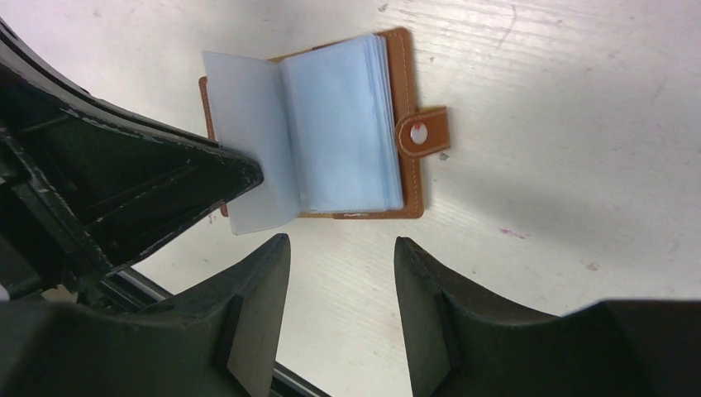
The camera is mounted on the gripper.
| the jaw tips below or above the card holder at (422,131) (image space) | below |
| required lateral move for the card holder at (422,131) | right |
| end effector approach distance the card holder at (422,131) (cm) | 6.6 |
